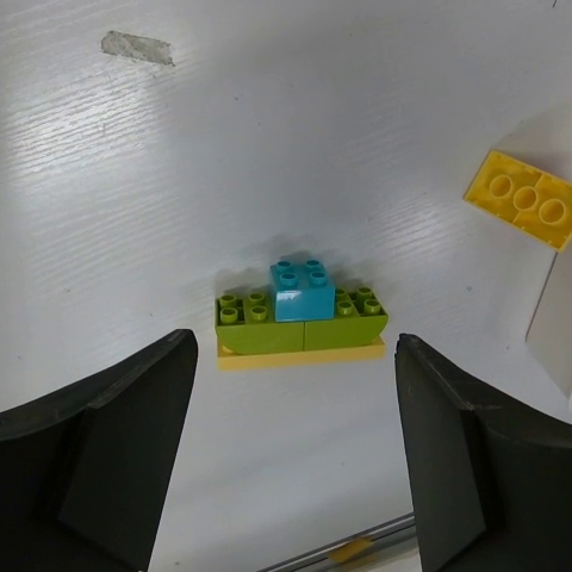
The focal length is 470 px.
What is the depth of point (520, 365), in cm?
33.8
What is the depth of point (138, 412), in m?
0.103
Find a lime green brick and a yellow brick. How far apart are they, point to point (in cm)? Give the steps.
Lime green brick: at (254, 333), depth ~ 25.1 cm
Yellow brick: at (535, 201), depth ~ 24.2 cm
Gap across the image ~ 16.2 cm
Depth gap = 25.1 - 24.2 = 0.9 cm
Straight-line distance = sqrt(gap across the image**2 + depth gap**2) = sqrt(16.2**2 + 0.9**2) = 16.2 cm
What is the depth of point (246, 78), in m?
0.222
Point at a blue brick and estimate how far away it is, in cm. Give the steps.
Pixel: (304, 288)
Opposite edges: (272, 292), (333, 289)
Size in the image = sqrt((333 - 272)**2 + (292 - 289)**2) = 61 px
Real size ~ 3.2 cm
Depth = focal length * real size / size in the image = 470 * 3.2 / 61 = 24.7 cm
